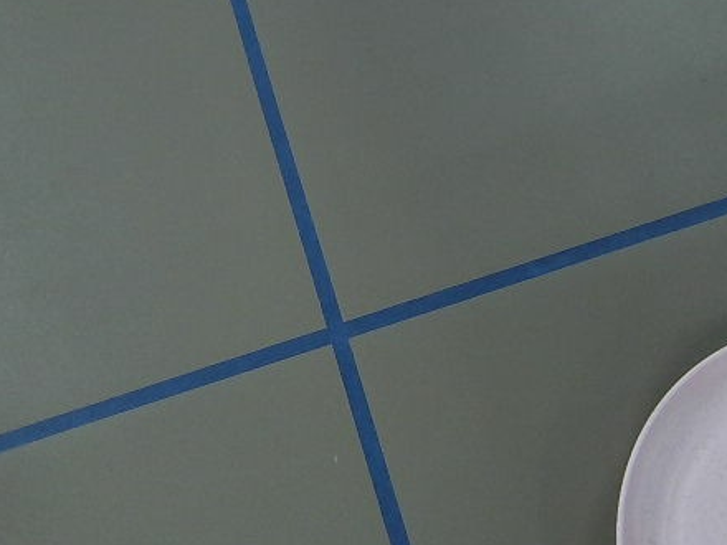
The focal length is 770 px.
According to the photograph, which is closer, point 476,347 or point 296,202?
point 476,347

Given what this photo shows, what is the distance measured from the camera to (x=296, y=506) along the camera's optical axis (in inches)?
16.57

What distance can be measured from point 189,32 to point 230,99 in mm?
58

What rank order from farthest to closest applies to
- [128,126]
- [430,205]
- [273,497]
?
[128,126] > [430,205] > [273,497]

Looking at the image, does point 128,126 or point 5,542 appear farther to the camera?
point 128,126

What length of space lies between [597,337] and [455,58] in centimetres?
19.4

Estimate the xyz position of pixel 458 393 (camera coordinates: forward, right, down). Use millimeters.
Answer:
(426, 53, 68)

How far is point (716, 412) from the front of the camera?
0.399m

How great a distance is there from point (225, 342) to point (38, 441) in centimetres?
11.8

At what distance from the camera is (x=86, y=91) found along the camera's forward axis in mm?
505

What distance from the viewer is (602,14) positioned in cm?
47.4

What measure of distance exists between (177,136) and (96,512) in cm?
22.6

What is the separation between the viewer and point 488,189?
17.88 inches

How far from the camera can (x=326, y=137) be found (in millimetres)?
475

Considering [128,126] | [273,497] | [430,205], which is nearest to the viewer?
[273,497]

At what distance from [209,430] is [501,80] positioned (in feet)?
0.890

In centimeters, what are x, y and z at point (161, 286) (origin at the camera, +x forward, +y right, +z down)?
(46.4, -11.9, 0.8)

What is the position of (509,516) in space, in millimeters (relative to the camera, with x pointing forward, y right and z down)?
(407, 78, 130)

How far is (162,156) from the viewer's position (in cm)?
48.6

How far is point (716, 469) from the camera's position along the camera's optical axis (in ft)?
1.294

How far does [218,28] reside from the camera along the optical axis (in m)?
0.504

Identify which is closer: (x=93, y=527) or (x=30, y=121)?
(x=93, y=527)

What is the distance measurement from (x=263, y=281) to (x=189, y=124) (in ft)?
0.375
